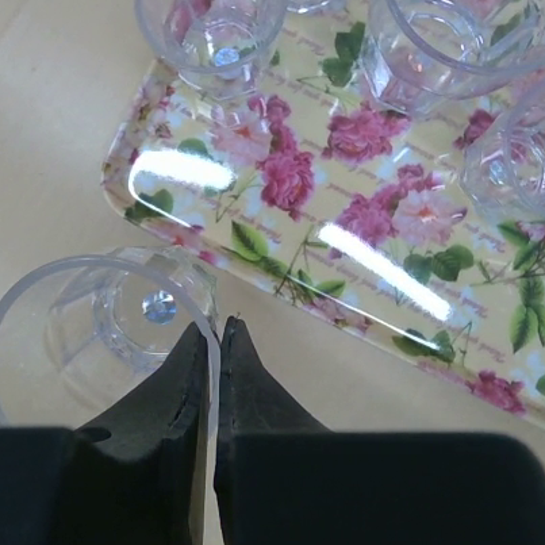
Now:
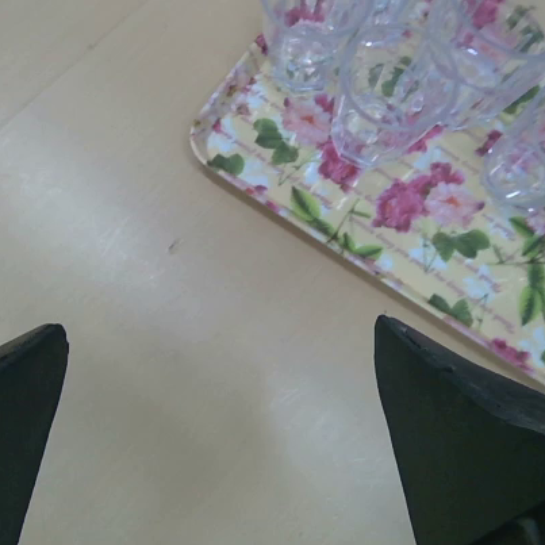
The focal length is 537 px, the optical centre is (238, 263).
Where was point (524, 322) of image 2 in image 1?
[516, 348]
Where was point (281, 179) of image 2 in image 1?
[219, 213]
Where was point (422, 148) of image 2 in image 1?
[386, 149]
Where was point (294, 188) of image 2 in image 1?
[234, 223]
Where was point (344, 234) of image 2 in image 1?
[298, 272]
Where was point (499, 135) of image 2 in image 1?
[485, 118]
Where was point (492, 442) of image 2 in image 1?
on the gripper
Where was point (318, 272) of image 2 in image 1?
[273, 319]
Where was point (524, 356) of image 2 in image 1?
[515, 387]
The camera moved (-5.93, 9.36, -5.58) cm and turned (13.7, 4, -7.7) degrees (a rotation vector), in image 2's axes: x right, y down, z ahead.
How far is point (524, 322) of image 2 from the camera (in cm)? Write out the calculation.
Match in image 1: (516, 348)
Lens distortion: small
Without the rotation = (516, 348) rotated by (-13.7, -4, 7.7) degrees = (466, 519)
Shift in y = 519 - 322 = 197 px
Pixels from centre = 519 - 263 = 256 px
Depth = (focal length * move down - pixels from centre * move ahead) / shift = (537 * 9.36 - 256 * (-5.58)) / 197 = (5026.32 - (-1428.48)) / 197 = 6454.8 / 197 = 32.8 cm
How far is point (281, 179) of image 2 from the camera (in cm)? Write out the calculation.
Match in image 1: (219, 213)
Lens distortion: small
Without the rotation = (219, 213) rotated by (-13.7, -4, 7.7) degrees = (179, 337)
Shift in y = 337 - 179 = 158 px
Pixels from centre = 337 - 263 = 74 px
Depth = (focal length * move down - pixels from centre * move ahead) / shift = (537 * 9.36 - 74 * (-5.58)) / 158 = (5026.32 - (-412.92)) / 158 = 5439.24 / 158 = 34.4 cm
